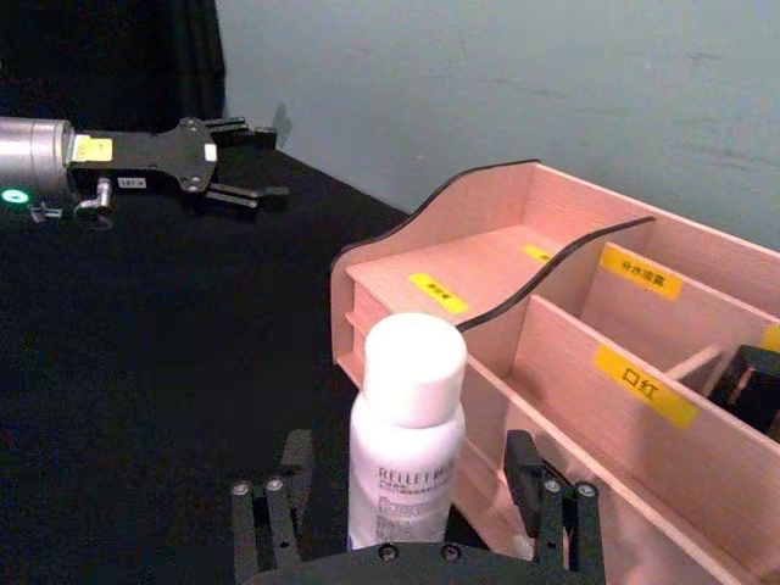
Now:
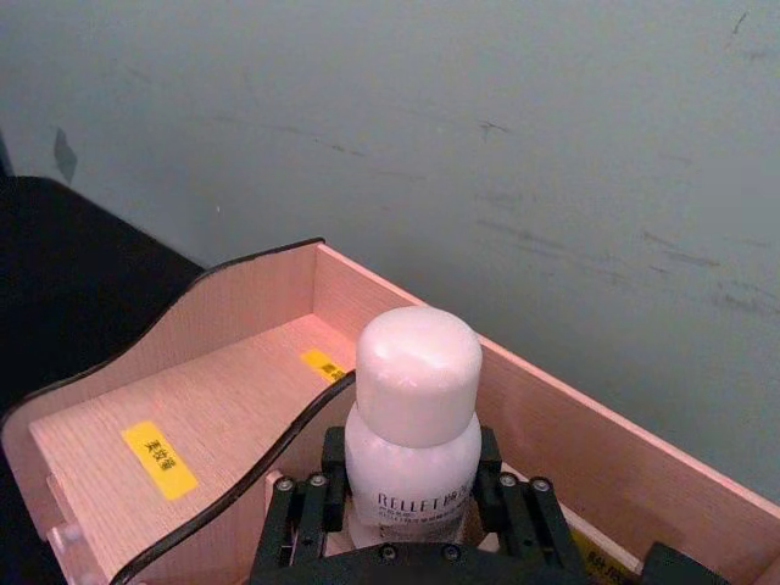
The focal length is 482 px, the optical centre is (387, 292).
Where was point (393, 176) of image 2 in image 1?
[596, 112]
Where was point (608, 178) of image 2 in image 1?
out of view
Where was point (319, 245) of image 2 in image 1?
[536, 164]
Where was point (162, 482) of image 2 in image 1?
[445, 304]
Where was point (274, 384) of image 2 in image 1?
[506, 263]
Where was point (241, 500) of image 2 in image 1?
[513, 309]
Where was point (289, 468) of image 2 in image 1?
[543, 296]
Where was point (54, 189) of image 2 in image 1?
[271, 152]
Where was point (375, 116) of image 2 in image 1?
[585, 60]
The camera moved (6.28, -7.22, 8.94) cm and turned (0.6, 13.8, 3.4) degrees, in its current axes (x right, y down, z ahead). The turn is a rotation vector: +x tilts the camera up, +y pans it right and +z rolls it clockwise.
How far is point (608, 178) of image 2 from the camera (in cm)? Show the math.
Match in image 1: out of view, so can't triangulate
Depth ≈ 26.3 cm
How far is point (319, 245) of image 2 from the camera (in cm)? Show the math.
Match in image 1: (536, 164)
Lens distortion: small
Without the rotation = (536, 164) rotated by (-0.6, -13.8, -3.4) degrees = (408, 170)
Parallax in x = 408 - 319 = 89 px
Pixels from centre = 408 - 387 = 21 px
Depth = (focal length * move right - pixels from centre * move ahead) / parallax = (482 * 6.28 - 21 * 8.94) / 89 = (3026.96 - 187.74) / 89 = 2839.22 / 89 = 31.9 cm
